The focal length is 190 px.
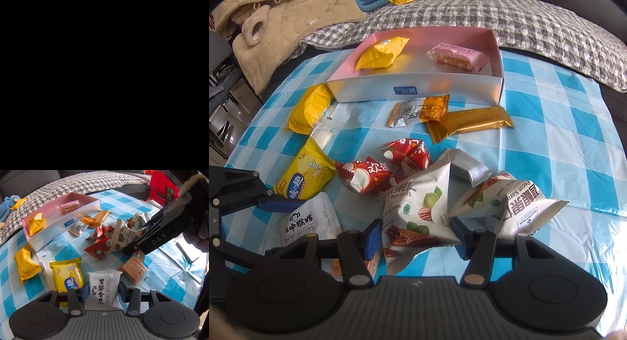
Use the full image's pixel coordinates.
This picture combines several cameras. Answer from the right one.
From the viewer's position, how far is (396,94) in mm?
251

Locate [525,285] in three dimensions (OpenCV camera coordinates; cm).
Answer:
(3.5, 3.4, 4.8)

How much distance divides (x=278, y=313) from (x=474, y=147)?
21.0 cm

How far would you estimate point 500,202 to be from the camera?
126mm

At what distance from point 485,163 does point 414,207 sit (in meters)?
0.105

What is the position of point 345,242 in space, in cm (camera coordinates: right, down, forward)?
(-3.2, 3.0, 8.2)

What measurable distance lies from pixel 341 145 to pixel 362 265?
0.204 metres

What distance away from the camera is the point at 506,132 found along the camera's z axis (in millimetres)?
205

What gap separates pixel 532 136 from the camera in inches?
7.80

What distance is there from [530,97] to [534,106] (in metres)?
0.021

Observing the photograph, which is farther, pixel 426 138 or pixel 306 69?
pixel 306 69

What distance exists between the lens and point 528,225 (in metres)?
0.123

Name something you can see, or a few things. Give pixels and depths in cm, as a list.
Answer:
- pink-lined box (418, 89): 23.5 cm
- yellow pack (311, 107): 25.2 cm
- yellow cracker packet (306, 178): 19.6 cm
- blue-and-white cloth (562, 131): 19.5 cm
- pink bar (457, 56): 25.6 cm
- white pecan kernel packet (418, 209): 12.2 cm

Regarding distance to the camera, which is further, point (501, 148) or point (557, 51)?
point (557, 51)

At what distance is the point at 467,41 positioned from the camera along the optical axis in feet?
1.014

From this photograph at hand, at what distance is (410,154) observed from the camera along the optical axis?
17.8cm

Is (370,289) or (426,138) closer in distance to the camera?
(370,289)

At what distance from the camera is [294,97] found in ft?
1.136
